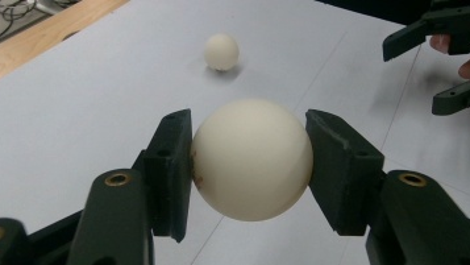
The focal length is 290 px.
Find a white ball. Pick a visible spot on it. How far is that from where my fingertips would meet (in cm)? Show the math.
Where the fingertips would meet: at (242, 145), depth ≈ 10.8 cm
White ball: at (221, 53), depth ≈ 30.5 cm
Forward = object depth − fingertip depth = 30.5 − 10.8 = 19.7 cm
Right of the fingertips ≈ -1.4 cm
Down from the fingertips ≈ -10.7 cm
Total distance = √(forward² + right² + down²) = √(19.7² + (-1.4)² + (-10.7)²) = 22.5 cm
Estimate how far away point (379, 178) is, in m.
0.081
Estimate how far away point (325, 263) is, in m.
0.207
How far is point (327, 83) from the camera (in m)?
0.328
